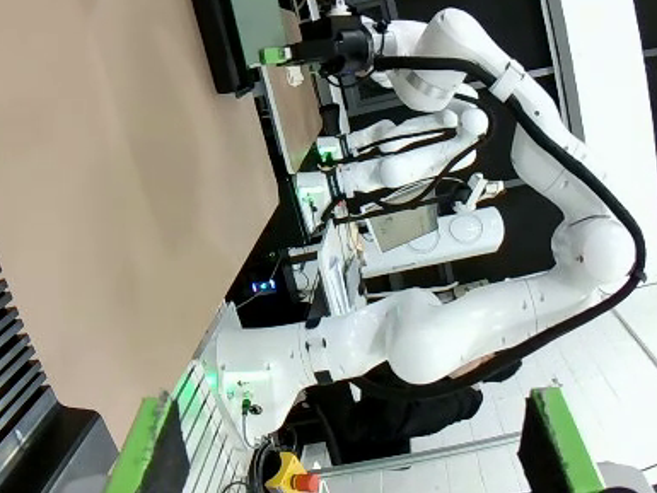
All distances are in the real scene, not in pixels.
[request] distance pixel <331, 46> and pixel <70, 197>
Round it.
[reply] approx. 59cm
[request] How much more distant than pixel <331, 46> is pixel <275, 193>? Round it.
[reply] approx. 20cm
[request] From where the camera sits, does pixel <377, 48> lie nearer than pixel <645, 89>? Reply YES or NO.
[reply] YES
